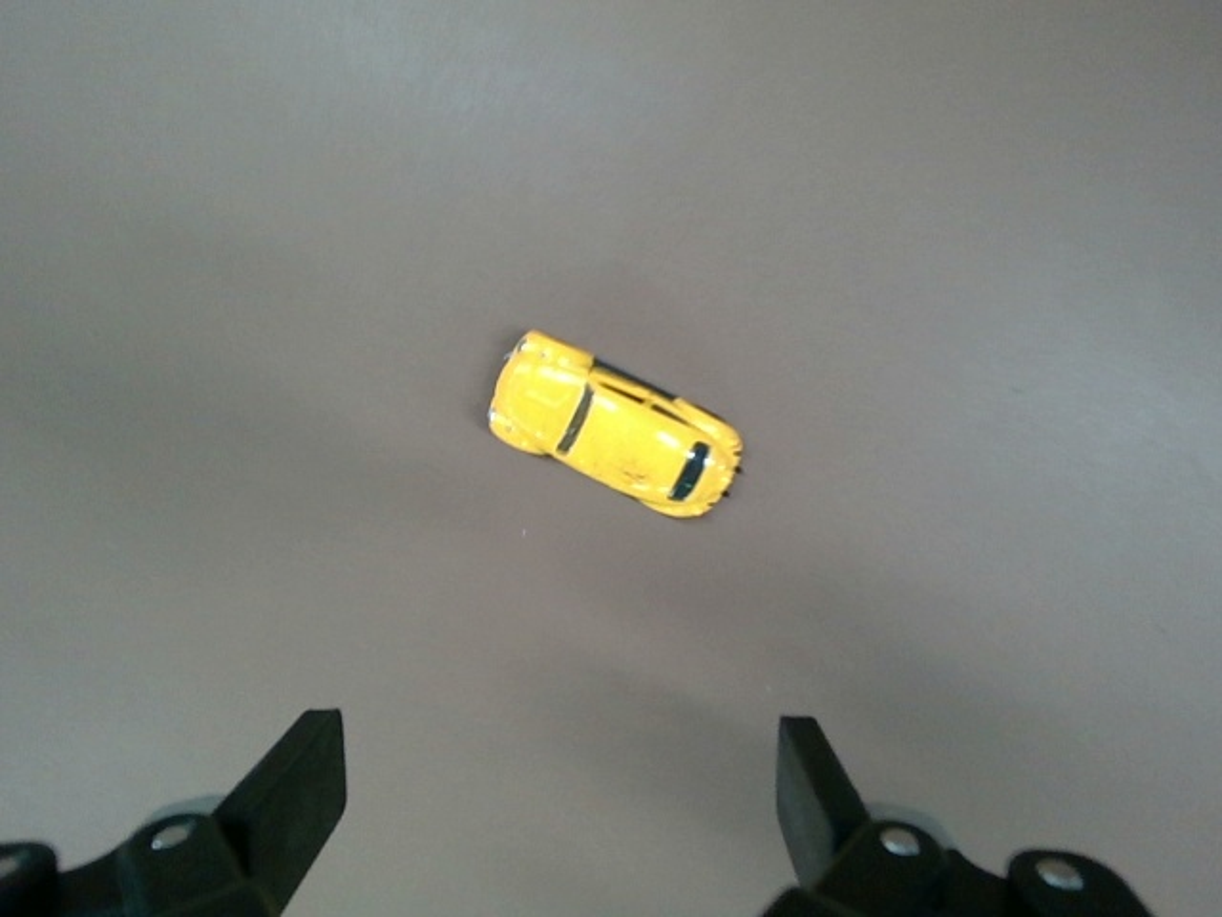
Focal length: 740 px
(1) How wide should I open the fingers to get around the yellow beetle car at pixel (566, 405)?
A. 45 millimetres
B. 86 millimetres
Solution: A
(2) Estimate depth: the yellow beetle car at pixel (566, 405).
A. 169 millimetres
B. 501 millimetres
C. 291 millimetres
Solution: C
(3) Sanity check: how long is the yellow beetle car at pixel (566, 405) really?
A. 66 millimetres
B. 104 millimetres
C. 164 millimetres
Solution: B
